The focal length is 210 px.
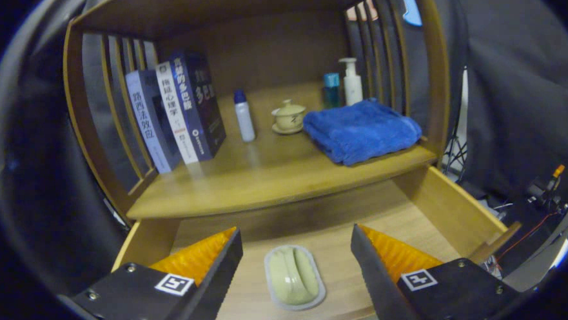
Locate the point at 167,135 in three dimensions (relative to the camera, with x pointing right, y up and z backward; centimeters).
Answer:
(-25.4, 5.9, -40.6)

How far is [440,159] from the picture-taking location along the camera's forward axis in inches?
11.18

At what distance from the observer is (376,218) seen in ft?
1.143

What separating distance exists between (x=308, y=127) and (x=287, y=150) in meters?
0.067

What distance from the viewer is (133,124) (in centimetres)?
33.5

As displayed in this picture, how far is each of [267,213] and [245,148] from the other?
6.70 inches

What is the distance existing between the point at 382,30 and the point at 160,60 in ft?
1.839

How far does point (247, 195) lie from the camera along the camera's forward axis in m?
0.289

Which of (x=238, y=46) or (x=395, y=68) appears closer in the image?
(x=395, y=68)

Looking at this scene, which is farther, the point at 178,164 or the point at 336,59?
the point at 336,59

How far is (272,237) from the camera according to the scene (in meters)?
0.358

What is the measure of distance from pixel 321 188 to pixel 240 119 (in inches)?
11.14

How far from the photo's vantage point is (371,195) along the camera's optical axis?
41.3cm

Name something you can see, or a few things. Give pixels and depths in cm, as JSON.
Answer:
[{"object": "soap dish", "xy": [294, 277], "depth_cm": 24.0}, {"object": "open drawer", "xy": [447, 204], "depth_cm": 25.2}]

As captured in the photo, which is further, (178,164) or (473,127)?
(473,127)

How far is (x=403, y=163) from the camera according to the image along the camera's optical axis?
11.59 inches

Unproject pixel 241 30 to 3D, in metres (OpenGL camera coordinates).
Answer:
(-0.120, 0.391, -0.450)

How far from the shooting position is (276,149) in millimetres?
430
